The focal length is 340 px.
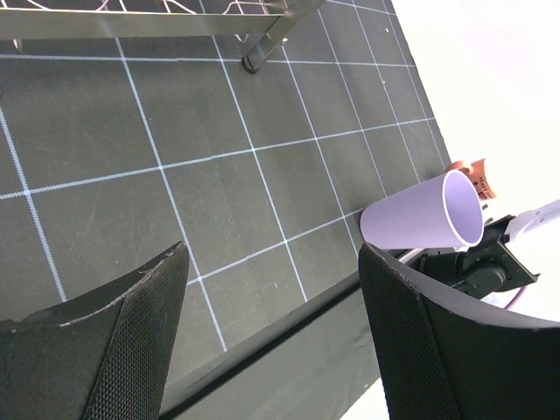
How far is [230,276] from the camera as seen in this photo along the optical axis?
33.2 centimetres

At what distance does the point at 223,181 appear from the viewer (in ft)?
1.152

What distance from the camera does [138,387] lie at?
0.096 metres

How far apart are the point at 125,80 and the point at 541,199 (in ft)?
2.376

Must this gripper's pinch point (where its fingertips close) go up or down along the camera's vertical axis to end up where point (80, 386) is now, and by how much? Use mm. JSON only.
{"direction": "down", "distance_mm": 17}

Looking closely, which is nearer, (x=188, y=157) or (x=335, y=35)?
(x=188, y=157)

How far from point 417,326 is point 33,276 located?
0.261 metres

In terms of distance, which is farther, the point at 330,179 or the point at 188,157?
the point at 330,179

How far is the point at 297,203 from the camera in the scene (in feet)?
1.327

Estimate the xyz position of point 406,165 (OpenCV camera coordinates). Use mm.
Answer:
(207, -76, 565)

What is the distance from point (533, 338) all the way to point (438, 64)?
75.1 cm

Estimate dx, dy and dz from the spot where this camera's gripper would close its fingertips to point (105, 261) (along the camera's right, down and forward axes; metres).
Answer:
(-0.136, 0.021, 0.121)

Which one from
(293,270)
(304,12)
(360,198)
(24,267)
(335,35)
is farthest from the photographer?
(335,35)

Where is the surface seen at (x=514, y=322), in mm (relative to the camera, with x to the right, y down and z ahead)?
(45, 21, 66)

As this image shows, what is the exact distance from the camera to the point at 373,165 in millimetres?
510

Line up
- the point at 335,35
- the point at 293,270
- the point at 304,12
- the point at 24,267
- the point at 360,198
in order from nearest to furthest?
1. the point at 24,267
2. the point at 304,12
3. the point at 293,270
4. the point at 360,198
5. the point at 335,35

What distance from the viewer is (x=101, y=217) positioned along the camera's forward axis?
0.276m

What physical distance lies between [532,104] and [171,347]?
0.724 metres

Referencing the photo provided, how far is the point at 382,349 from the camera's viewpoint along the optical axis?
0.389 ft

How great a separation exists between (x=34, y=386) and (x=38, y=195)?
0.244 metres

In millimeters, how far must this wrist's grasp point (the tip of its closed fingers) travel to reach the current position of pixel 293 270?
235

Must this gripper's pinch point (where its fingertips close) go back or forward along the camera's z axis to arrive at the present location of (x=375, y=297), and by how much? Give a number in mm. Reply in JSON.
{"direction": "back", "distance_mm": 22}

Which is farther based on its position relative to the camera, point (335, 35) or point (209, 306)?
point (335, 35)

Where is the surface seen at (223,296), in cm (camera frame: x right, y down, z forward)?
(-5.4, 7.9, 32.3)

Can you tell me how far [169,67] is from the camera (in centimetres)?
34.4

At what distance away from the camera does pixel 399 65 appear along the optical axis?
2.058ft

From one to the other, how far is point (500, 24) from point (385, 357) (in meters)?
0.710
